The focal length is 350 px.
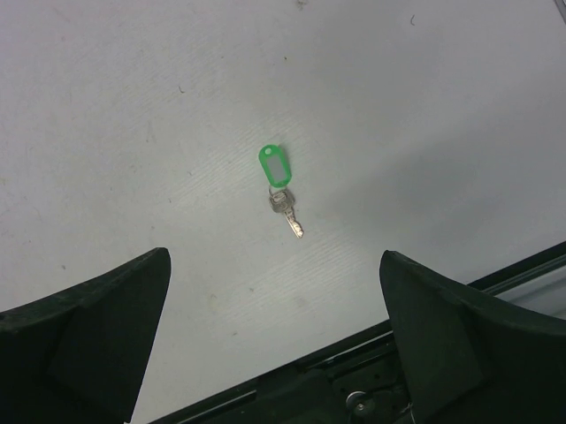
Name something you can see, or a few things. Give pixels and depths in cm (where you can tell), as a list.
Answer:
- keyring (275,164)
- key (286,210): 35.9 cm

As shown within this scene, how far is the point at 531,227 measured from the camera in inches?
12.75

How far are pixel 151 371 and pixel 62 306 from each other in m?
0.39

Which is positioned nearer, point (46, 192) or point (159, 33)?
point (159, 33)

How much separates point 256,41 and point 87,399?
1.082 feet

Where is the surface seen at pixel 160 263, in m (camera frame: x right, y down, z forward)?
(-0.047, 0.021, 0.136)

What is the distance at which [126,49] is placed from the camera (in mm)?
359

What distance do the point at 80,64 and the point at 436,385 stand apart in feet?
1.41

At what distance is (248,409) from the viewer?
0.41 m

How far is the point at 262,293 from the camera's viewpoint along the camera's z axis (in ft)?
1.24

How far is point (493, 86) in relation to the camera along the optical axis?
0.31 m

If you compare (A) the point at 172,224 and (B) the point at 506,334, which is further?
(A) the point at 172,224

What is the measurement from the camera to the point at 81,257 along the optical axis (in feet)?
1.34

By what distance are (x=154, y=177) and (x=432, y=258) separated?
30.2 centimetres

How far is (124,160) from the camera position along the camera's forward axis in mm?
379

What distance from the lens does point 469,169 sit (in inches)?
12.76

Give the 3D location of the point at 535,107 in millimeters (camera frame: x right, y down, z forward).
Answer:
(226, -92, 306)

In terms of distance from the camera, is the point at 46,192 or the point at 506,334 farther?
the point at 46,192
